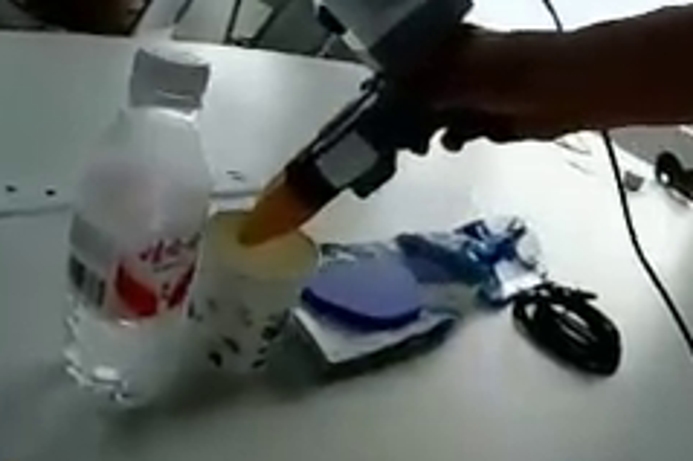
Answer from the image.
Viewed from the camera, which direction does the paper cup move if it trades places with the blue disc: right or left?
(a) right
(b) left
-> (a)
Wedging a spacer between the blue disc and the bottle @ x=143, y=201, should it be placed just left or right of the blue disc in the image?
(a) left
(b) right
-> (a)
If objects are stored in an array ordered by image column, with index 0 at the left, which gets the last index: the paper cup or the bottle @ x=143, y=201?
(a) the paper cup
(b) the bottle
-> (a)
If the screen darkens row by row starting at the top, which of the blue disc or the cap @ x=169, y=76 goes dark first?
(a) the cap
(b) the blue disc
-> (a)
